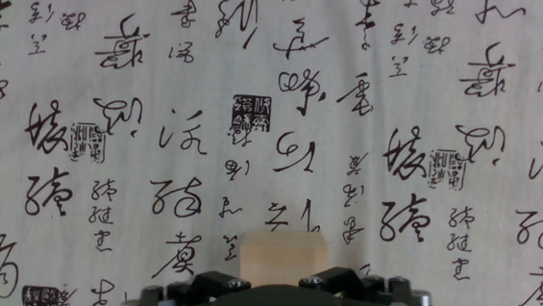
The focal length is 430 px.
1. How far off is the block @ column 283, row 254 from whoever took this picture? No need to be exact.
29 cm
2. What's the depth of the spot at pixel column 524, row 305 in this frame? No need to be exact.
34 cm
3. please estimate depth for the spot at pixel column 386, row 149
No need to be exact.
35 cm
4. Report the depth value at the spot at pixel column 426, row 220. No need to be exact.
35 cm
5. Report the point-to-point distance between the block @ column 283, row 254 and the spot at pixel column 298, row 163. No need to be exact.
8 cm
6. does the spot at pixel column 298, row 163 exceed 50 cm in distance from the camera
Answer yes or no.
no
7. Find the distance between the spot at pixel column 67, row 140 and the camera. No need to be exact.
35 cm
8. Along the viewing direction, how far away is the spot at pixel column 345, row 122? No need to be exact.
35 cm
